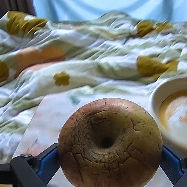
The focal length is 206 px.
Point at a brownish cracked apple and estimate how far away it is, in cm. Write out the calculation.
Pixel: (110, 147)
Endpoints: (58, 143), (161, 152)
Span in the image = sqrt((161 - 58)^2 + (152 - 143)^2) = 103 px
Physical span ≈ 6.3 cm
Depth = focal length * physical span / span in the image = 206 * 6.3 / 103 = 12.6 cm
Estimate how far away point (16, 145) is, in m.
0.56
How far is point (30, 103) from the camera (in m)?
0.72
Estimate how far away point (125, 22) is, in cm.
116.5
